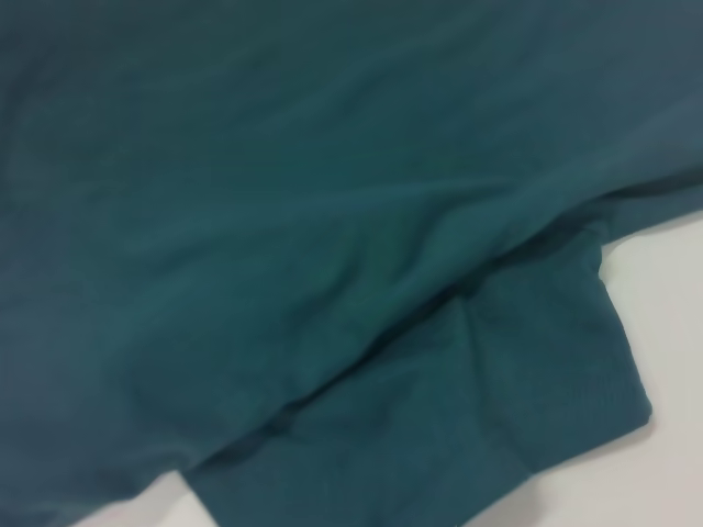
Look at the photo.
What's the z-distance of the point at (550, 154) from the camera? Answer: 29.7 cm
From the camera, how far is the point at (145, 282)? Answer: 24.5 cm
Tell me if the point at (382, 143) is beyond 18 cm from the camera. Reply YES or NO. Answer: YES
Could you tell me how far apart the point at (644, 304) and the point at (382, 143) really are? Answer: 12.9 cm
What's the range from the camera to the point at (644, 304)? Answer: 28.1 cm
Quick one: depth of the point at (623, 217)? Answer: 28.9 cm
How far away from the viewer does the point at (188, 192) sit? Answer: 26.2 cm
